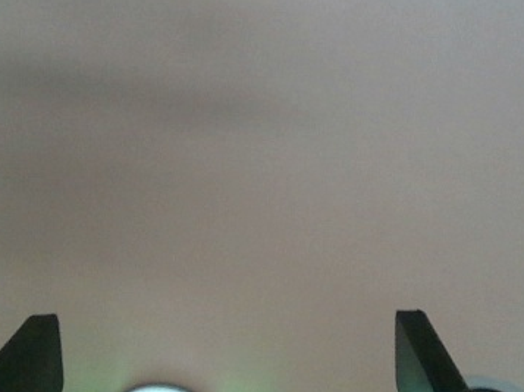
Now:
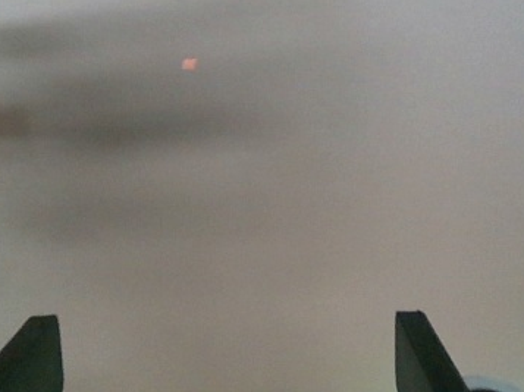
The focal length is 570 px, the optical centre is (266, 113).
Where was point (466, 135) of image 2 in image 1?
[213, 111]
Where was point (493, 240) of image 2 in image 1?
[221, 214]
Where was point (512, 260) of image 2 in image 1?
[234, 237]
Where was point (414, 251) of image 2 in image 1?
[148, 210]
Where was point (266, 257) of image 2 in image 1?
[6, 185]
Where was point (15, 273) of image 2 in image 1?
out of view
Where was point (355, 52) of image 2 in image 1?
[129, 5]
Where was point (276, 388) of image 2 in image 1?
out of view
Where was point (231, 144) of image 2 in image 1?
out of view
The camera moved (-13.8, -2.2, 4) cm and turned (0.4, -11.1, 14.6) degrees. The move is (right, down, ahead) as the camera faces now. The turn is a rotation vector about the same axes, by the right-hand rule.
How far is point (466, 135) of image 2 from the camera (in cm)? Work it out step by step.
In image 1: (213, 111)
Lens distortion: small
With the camera's turn undone = (213, 111) rotated by (-0.4, 11.1, -14.6) degrees = (324, 114)
Disparity in x = 324 − 466 = -142 px
Pixels from centre = 324 − 266 = 58 px
Depth = (focal length × move right − pixels from centre × move ahead) / disparity = (570 × (-13.8) − 58 × 4) / (-142) = (-7866 − 232) / (-142) = -8098 / (-142) = 57.0 cm
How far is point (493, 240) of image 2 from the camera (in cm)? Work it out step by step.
In image 1: (221, 214)
Lens distortion: small
With the camera's turn undone = (221, 214) rotated by (-0.4, 11.1, -14.6) degrees = (358, 213)
Disparity in x = 358 − 493 = -135 px
Pixels from centre = 358 − 266 = 92 px
Depth = (focal length × move right − pixels from centre × move ahead) / disparity = (570 × (-13.8) − 92 × 4) / (-135) = (-7866 − 368) / (-135) = -8234 / (-135) = 61.0 cm
